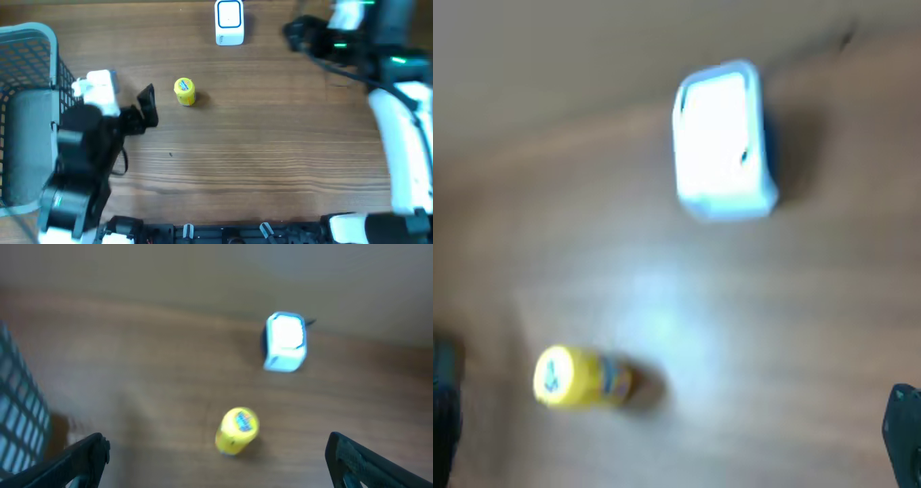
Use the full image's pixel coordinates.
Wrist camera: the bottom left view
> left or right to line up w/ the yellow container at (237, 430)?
right
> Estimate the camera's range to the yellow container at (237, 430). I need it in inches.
around 13.3 in
